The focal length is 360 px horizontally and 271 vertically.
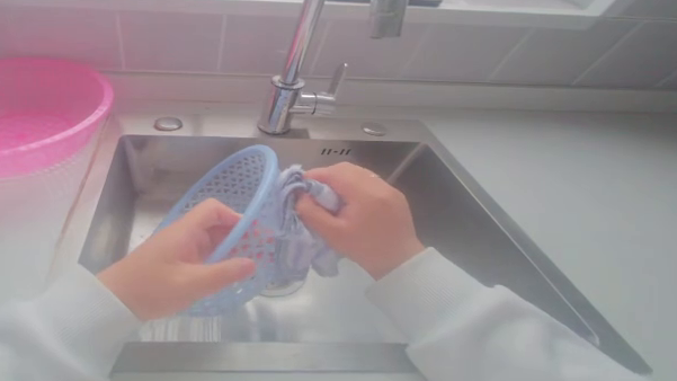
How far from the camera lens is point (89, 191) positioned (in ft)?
1.194

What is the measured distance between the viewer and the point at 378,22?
0.245 meters

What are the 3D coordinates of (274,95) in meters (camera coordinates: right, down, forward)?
(-0.077, -0.163, 0.465)

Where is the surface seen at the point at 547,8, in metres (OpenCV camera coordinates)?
(0.296, -0.353, 0.582)

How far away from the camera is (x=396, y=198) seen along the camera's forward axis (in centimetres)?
35.3

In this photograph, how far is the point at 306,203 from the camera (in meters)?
0.335

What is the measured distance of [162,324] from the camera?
0.426m

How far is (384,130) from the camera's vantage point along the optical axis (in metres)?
0.598

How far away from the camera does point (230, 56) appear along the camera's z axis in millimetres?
482

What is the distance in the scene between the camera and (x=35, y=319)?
0.713 feet

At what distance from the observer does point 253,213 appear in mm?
302

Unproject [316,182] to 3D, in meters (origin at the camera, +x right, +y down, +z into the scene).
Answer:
(-0.018, -0.009, 0.328)
